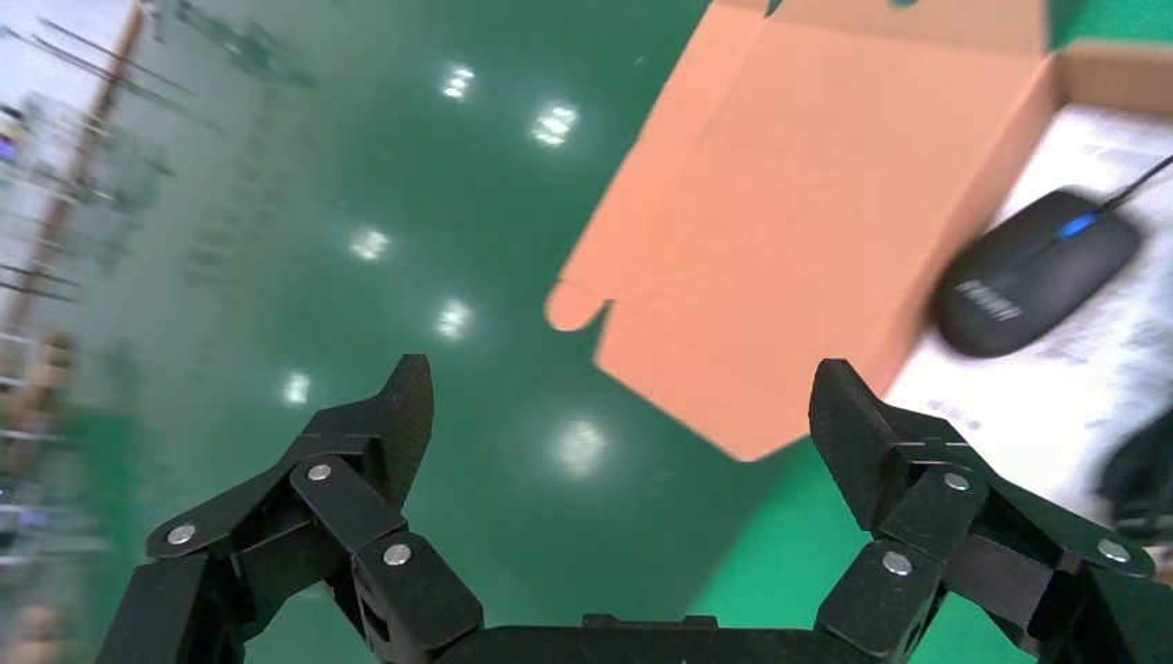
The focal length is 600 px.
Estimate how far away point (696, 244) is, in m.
0.475
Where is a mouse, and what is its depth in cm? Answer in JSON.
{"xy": [1036, 266], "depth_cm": 32.4}
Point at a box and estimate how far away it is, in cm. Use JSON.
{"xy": [848, 118], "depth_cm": 41.0}
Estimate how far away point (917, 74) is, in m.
0.383
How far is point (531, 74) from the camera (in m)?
0.692
